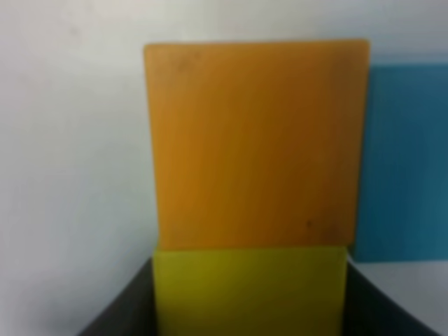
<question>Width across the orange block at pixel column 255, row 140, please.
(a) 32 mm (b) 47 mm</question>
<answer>(b)</answer>
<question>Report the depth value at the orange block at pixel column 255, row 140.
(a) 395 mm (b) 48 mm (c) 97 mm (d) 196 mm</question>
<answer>(c)</answer>
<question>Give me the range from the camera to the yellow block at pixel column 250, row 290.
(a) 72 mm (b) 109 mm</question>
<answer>(b)</answer>
